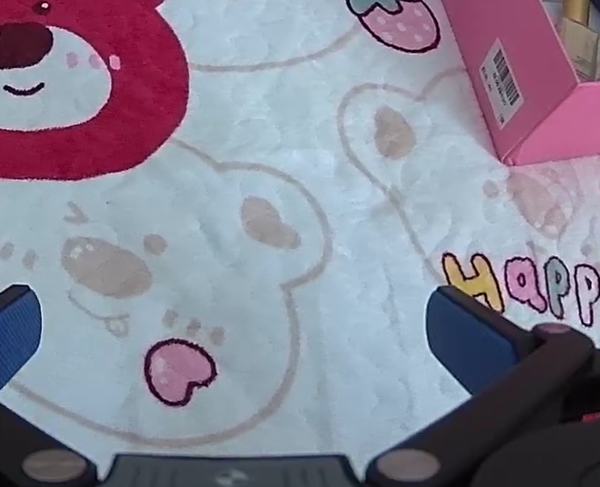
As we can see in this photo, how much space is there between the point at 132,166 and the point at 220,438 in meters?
0.168

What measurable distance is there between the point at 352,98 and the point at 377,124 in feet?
0.080

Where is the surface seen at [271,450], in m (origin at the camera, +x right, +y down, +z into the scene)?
(-0.013, 0.112, 0.311)

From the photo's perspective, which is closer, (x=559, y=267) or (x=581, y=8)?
(x=559, y=267)

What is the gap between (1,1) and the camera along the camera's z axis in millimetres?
364

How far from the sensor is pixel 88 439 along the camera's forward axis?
11.55 inches

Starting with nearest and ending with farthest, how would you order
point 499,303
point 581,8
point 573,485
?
point 573,485 < point 499,303 < point 581,8

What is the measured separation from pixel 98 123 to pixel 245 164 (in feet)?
0.316

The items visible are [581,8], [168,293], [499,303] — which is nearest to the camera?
[168,293]

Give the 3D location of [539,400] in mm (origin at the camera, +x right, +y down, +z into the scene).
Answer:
(34, 23, 80)

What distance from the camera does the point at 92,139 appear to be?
35.3cm

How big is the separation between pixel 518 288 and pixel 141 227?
0.235 m

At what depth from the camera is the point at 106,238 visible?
335mm

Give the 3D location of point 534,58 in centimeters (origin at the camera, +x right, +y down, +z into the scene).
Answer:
(14.2, -10.5, 32.8)

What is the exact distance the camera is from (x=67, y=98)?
357 mm

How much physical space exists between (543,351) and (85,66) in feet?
1.153

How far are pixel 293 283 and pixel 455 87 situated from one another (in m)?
0.185

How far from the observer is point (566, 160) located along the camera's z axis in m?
0.404

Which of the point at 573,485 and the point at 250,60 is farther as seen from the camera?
the point at 250,60

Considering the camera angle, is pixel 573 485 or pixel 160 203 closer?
pixel 573 485

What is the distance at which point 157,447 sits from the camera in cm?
30.1

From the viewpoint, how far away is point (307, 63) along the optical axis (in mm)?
394

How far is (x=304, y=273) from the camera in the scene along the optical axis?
13.67 inches
